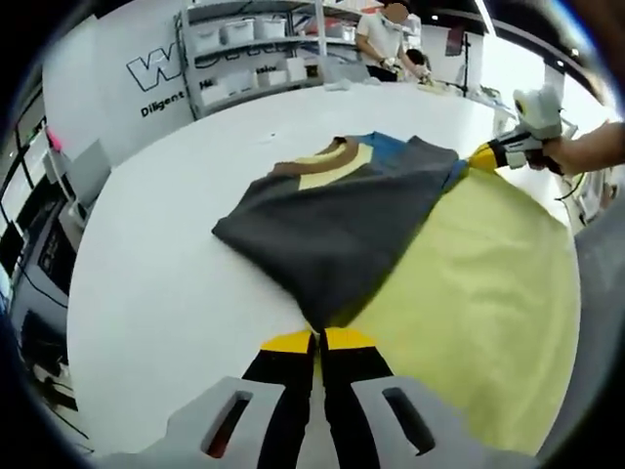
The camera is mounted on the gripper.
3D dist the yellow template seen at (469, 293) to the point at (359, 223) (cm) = 11.0
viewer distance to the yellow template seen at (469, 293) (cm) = 12.5
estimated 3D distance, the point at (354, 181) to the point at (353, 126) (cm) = 24.1
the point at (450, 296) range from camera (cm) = 12.6
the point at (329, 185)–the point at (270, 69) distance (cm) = 288.3
